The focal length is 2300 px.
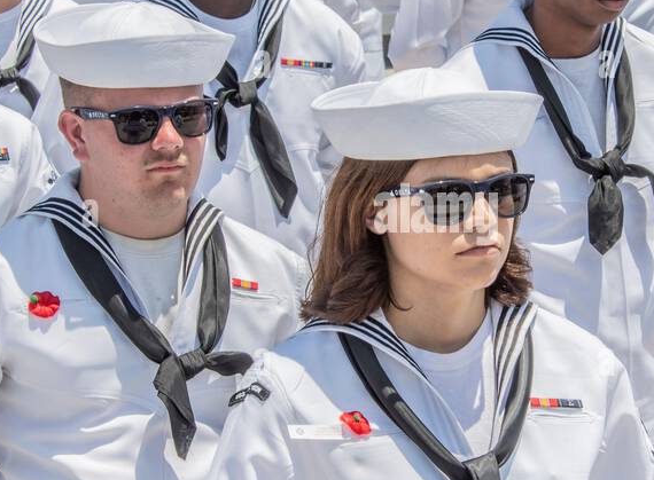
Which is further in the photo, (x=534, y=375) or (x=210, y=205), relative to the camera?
(x=210, y=205)

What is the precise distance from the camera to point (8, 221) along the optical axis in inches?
206

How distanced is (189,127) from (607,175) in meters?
1.65

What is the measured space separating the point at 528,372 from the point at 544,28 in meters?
2.46

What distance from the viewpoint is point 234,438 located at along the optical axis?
13.2 feet

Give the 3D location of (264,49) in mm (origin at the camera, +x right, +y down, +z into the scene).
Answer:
(-189, -576, 6970)

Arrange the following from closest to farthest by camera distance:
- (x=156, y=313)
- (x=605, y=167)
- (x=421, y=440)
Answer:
1. (x=421, y=440)
2. (x=156, y=313)
3. (x=605, y=167)

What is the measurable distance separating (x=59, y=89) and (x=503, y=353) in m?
2.96

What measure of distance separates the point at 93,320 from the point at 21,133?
4.25ft

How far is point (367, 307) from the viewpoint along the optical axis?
4.11 meters

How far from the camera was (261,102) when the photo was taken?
6.88m

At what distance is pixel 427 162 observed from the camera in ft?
13.4

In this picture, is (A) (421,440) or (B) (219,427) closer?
(A) (421,440)

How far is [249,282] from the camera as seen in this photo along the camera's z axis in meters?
4.90

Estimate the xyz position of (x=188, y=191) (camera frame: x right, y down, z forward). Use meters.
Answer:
(-0.29, -0.10, 4.84)

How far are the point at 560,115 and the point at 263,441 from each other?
243 cm

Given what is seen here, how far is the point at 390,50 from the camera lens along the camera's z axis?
8.80m

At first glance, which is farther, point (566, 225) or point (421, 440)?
point (566, 225)

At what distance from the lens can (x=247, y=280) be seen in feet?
16.1

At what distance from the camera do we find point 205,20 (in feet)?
22.8

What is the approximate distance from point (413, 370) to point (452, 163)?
0.38m

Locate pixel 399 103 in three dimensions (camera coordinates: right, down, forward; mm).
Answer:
(129, -241, 4052)

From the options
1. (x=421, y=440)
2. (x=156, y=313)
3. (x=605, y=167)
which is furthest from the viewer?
(x=605, y=167)
